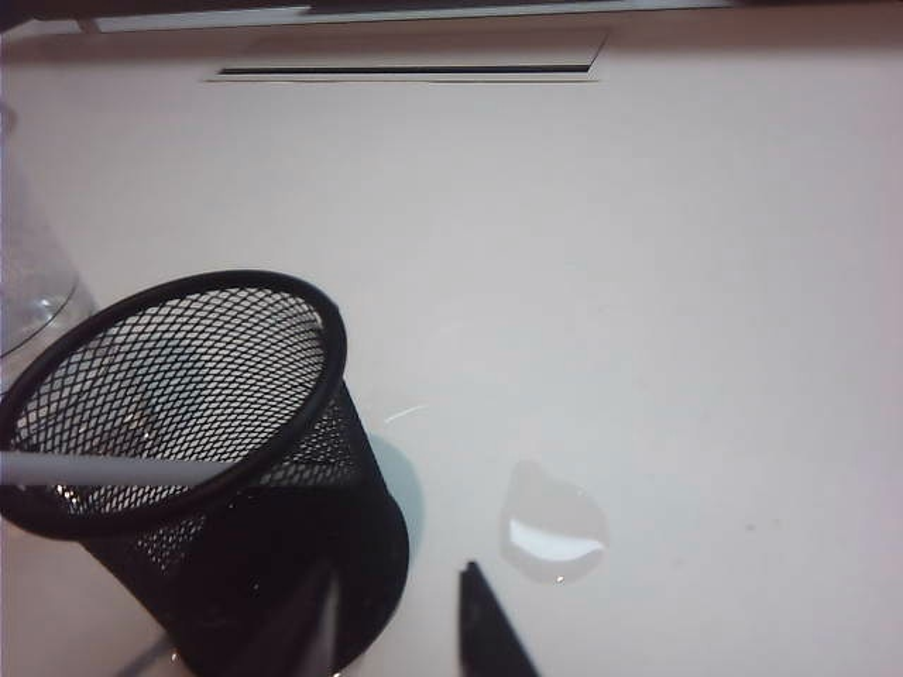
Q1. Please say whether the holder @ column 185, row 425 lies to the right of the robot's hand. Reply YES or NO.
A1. NO

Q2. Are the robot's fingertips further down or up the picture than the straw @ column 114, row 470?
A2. down

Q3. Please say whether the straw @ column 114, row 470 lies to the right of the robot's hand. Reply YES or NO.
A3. NO

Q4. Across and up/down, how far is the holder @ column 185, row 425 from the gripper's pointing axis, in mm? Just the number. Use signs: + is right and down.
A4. [-87, 59]

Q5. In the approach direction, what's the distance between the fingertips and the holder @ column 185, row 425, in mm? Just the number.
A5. 108

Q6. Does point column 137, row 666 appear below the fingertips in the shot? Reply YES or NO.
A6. YES

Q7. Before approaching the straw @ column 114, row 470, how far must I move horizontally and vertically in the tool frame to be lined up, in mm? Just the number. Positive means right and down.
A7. [-76, 28]

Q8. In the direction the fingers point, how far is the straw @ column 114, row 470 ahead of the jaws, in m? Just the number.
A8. 0.053

